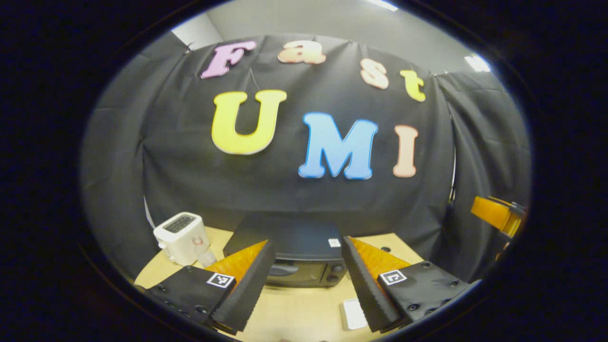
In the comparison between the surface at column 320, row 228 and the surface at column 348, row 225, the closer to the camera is the surface at column 320, row 228.
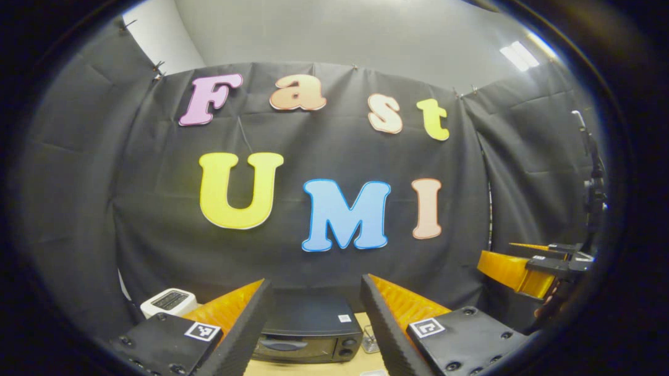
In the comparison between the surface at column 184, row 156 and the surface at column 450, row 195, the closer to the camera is the surface at column 184, row 156.
